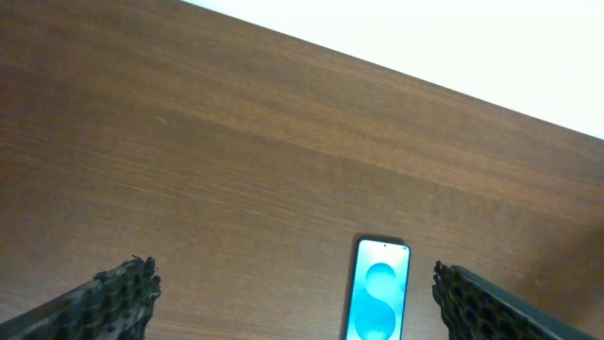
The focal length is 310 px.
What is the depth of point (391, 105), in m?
0.451
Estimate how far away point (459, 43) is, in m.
0.376
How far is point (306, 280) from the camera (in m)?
0.396
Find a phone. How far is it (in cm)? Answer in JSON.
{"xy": [382, 256], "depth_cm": 41.1}
